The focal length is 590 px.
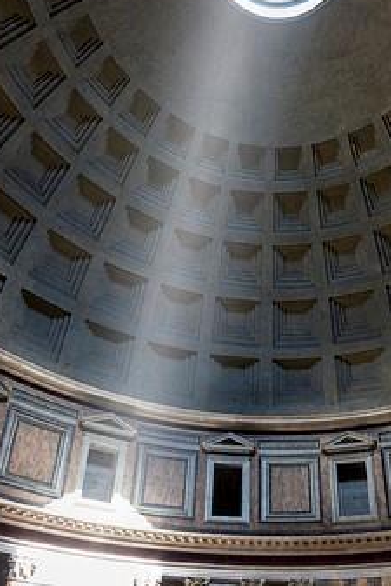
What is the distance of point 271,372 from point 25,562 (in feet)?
42.8

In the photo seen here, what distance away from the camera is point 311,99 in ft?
87.0

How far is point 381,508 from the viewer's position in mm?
21972

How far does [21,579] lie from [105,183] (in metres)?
15.9

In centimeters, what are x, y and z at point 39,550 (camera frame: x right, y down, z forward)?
(-535, 879, 1990)

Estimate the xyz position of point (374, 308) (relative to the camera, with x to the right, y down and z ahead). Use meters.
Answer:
(8.17, 0.71, 26.63)

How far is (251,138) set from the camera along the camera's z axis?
90.5 feet

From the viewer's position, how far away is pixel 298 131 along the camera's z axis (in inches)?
1072

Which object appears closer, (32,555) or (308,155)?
(32,555)

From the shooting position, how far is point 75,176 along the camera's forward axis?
86.1ft

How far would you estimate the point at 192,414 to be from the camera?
2502 centimetres

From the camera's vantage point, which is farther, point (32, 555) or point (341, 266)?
point (341, 266)

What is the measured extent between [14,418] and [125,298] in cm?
761

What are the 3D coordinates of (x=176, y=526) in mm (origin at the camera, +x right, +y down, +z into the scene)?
(-780, 9054, 22276)

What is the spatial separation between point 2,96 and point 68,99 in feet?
8.29

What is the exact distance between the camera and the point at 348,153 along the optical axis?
2693 cm

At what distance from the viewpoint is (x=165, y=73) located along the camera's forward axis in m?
26.1

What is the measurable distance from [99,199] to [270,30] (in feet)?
31.9

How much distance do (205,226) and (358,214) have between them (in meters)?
6.97

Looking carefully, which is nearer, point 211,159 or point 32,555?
point 32,555

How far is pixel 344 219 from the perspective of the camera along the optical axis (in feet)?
90.1
